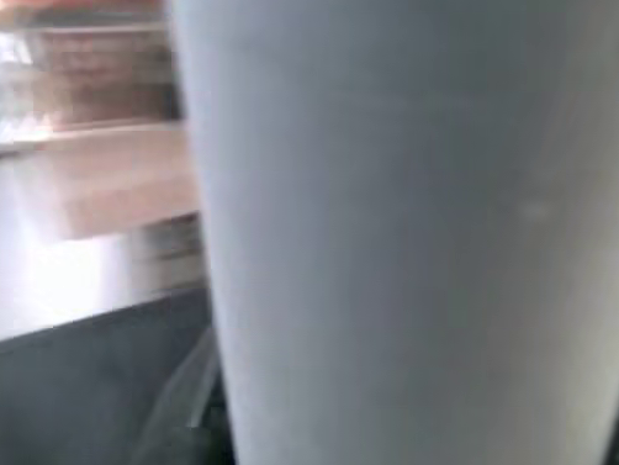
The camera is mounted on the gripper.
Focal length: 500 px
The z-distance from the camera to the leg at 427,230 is 4.3 cm.
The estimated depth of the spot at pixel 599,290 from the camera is 4.8 cm.
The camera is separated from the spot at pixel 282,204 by 4.6 cm.
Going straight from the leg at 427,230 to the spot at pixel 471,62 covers 1.4 cm.
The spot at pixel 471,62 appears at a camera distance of 3.7 cm.
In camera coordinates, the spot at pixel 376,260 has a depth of 4.5 cm.
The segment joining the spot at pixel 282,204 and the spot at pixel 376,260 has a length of 1.0 cm.
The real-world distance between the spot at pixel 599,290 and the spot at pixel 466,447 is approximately 2.2 cm.
